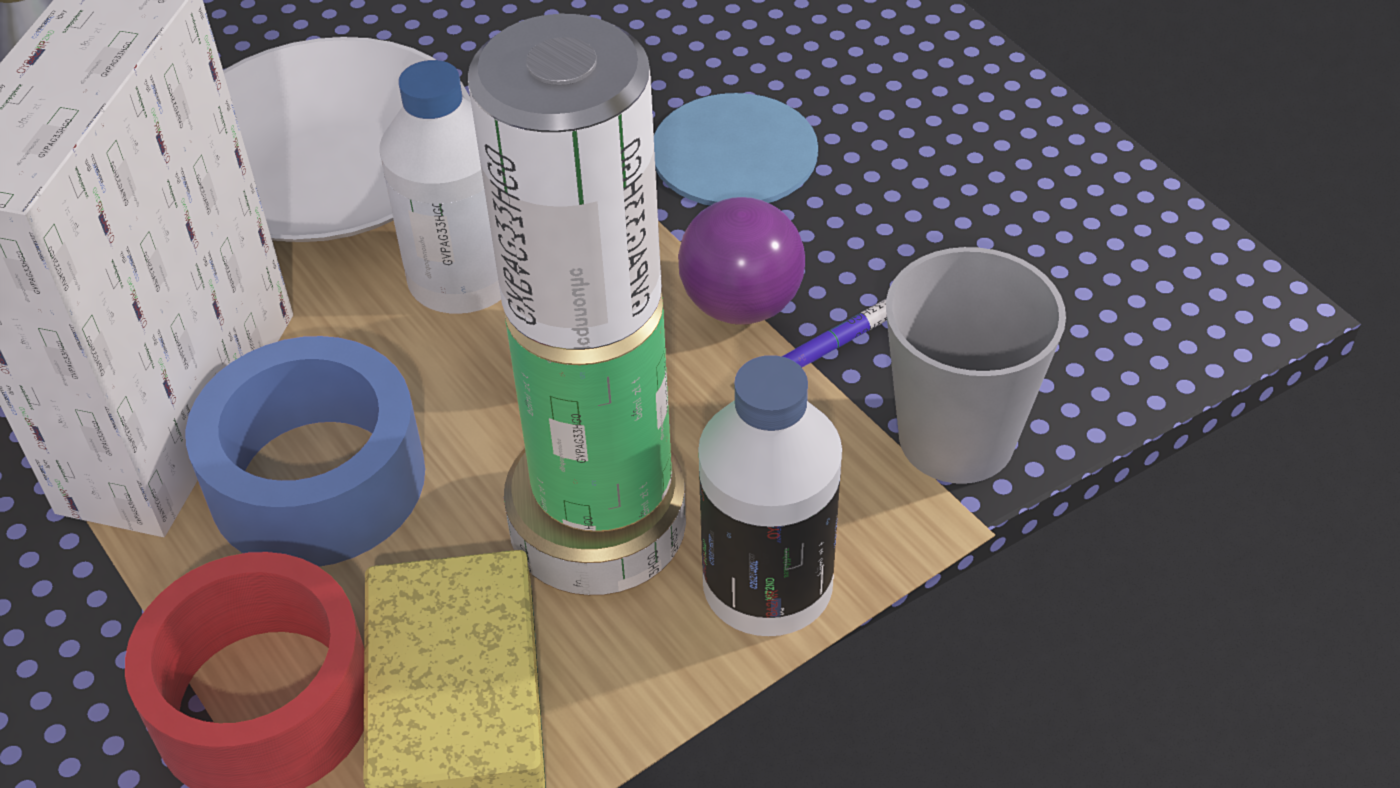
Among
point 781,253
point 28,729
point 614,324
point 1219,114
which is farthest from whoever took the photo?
point 1219,114

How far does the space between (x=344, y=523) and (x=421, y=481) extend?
5.5cm

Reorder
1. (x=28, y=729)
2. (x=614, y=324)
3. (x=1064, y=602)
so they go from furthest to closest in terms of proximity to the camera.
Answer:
(x=1064, y=602) > (x=28, y=729) > (x=614, y=324)

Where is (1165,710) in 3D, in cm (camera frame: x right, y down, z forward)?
(39.1, 26.6, 143.9)

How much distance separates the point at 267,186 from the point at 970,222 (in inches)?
15.89

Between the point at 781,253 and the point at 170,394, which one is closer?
the point at 170,394

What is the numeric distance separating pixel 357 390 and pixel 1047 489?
1.127 ft

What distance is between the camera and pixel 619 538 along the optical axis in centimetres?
78.1

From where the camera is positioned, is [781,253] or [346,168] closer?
[781,253]

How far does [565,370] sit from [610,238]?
0.241ft

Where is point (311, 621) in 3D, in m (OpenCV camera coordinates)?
(-0.176, 0.103, 0.776)

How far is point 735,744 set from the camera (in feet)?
4.68

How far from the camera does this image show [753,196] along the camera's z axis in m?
0.98

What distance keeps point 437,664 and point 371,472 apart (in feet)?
0.34

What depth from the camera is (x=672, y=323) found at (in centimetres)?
91.7

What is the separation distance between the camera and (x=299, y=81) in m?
1.03

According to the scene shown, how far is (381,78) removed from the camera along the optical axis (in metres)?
1.03

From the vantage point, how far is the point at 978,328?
844 mm

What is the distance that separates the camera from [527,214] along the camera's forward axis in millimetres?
634

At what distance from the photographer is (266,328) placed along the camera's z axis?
896mm

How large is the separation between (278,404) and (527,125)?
1.024 feet

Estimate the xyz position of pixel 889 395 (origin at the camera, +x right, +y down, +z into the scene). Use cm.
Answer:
(9.8, 0.1, 88.1)

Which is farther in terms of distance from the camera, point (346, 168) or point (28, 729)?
point (346, 168)
